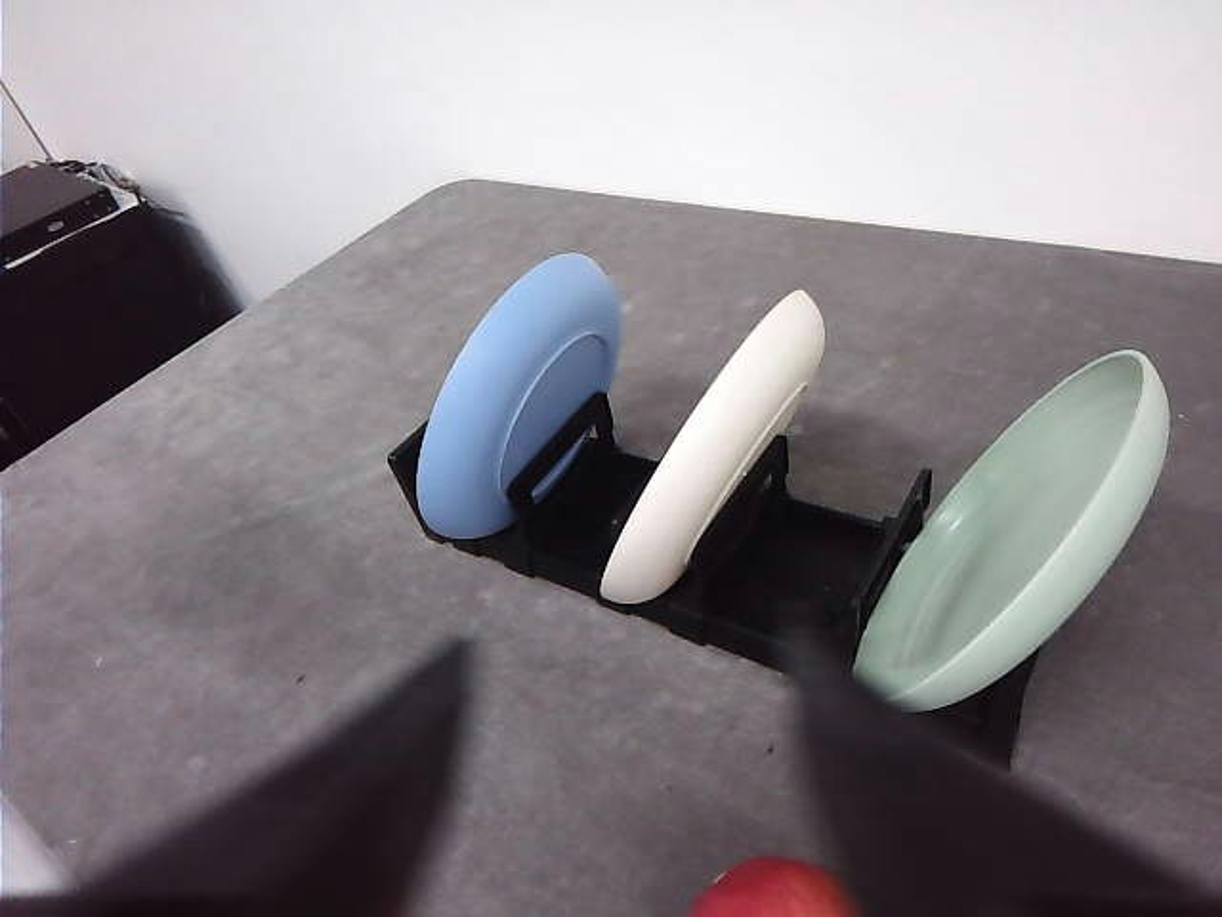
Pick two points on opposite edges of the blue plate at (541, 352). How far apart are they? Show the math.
Physical size ~ 18.1 cm
Edges: (426, 518), (603, 273)
Size in pixels = sqrt((603 - 426)**2 + (518 - 273)**2) = 302 px
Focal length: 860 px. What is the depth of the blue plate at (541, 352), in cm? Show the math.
Depth = focal length * physical size / size in pixels = 860 * 18.1 / 302 = 51.5 cm
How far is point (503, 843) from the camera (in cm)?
43.8
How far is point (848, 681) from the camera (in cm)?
11.0
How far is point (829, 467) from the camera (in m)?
0.594
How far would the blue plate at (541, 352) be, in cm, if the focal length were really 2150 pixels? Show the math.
Depth = focal length * physical size / size in pixels = 2150 * 18.1 / 302 = 128.9 cm
